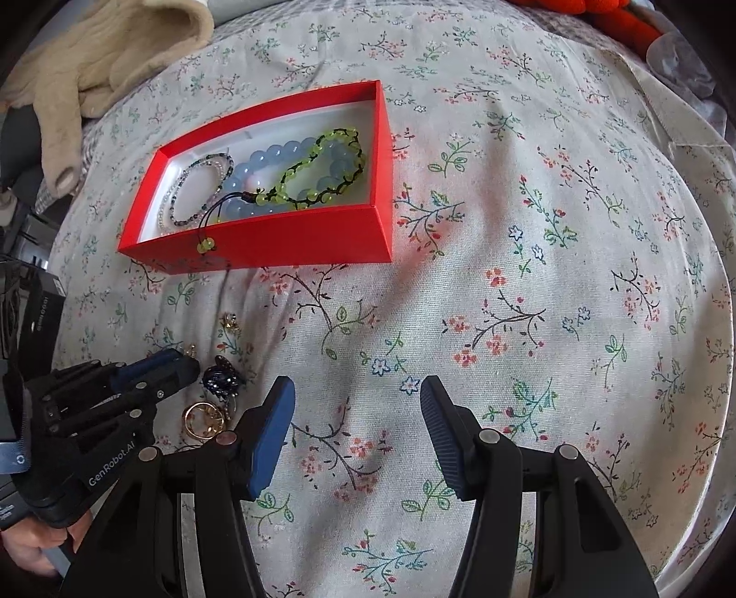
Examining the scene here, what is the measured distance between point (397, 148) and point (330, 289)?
4.38 inches

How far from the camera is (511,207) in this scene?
0.477 feet

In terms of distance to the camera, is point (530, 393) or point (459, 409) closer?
point (459, 409)

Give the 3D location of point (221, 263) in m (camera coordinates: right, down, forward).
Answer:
(-0.091, -0.031, 0.167)

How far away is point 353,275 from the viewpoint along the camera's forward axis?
0.156 meters

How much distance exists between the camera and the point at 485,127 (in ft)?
0.546

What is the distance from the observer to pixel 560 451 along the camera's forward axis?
6.3 centimetres

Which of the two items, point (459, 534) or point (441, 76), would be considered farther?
point (441, 76)

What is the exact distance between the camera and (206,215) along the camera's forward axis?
5.45 inches

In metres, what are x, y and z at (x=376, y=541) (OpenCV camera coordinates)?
(0.009, 0.119, 0.110)

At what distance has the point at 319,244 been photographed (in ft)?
0.445

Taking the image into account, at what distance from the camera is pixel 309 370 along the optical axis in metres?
0.148

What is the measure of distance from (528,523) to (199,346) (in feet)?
0.768

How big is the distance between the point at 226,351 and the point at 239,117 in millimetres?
157

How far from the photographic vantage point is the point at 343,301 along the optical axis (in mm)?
153

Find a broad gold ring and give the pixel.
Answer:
(203, 419)

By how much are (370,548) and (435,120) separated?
281 mm
